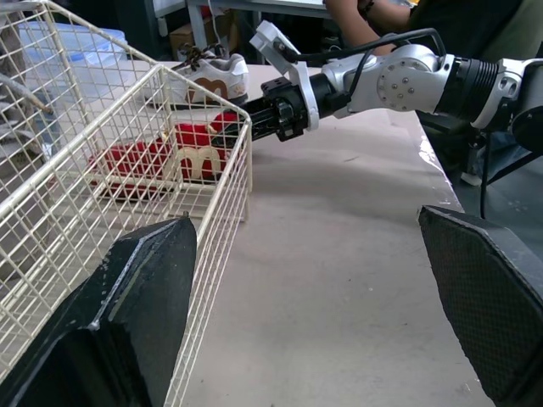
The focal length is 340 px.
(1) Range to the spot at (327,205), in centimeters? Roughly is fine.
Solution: 34
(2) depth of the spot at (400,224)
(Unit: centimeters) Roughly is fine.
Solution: 32
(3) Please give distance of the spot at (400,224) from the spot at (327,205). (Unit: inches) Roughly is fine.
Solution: 3
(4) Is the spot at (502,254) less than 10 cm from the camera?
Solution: yes
